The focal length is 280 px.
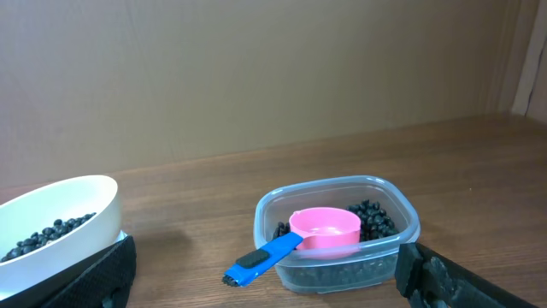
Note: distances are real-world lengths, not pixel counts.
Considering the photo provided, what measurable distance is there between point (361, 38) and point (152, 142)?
500 mm

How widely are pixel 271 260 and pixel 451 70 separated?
589mm

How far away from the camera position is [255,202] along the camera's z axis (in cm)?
45.0

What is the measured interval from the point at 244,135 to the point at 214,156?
0.279 feet

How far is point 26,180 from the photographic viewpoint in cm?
65.6

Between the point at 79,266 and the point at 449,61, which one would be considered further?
the point at 449,61

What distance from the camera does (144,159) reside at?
64.5 centimetres

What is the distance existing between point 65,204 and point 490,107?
842mm

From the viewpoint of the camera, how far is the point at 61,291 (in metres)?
0.06

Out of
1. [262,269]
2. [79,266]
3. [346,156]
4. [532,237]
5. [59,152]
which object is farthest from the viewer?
[59,152]

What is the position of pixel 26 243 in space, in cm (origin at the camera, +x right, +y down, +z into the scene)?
(-30.1, 11.1, 33.8)

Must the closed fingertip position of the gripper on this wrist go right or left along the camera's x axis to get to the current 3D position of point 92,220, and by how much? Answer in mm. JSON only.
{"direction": "left", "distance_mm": 187}

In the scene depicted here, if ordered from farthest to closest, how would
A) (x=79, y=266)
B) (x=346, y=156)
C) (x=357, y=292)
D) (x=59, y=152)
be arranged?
(x=59, y=152), (x=346, y=156), (x=357, y=292), (x=79, y=266)

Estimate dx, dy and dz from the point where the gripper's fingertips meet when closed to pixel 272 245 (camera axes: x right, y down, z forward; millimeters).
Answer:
(2, 45, 146)

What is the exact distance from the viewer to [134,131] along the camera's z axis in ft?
2.02

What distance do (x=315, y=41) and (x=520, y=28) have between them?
414mm

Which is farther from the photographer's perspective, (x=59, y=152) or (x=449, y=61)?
(x=59, y=152)

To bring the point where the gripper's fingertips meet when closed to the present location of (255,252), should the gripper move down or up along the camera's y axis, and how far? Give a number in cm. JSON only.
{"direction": "down", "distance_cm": 4.7}

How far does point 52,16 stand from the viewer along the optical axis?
515 mm

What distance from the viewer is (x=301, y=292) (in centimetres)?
28.0

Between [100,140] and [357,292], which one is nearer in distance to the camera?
[357,292]

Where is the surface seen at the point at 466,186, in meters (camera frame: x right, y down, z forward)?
(0.289, 0.048, 0.406)

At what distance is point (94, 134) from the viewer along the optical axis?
0.61 m

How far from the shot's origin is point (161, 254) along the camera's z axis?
0.37 metres

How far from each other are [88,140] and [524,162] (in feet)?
2.75

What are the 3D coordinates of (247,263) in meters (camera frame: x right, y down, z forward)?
(-0.018, 0.086, 0.216)

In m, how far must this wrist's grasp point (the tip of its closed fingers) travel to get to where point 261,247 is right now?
0.15
